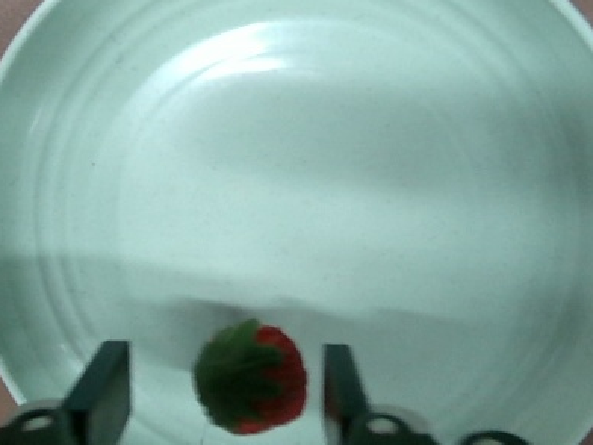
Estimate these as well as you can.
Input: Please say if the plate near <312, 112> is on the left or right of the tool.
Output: Easy: right.
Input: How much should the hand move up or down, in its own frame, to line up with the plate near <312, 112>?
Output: You'd move 0.079m up.
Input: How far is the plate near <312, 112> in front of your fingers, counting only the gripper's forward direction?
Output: Something like 0.024m.
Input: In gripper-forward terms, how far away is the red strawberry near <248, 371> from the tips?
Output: 0.010m along the approach axis.
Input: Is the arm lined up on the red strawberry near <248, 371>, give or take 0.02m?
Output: Yes.
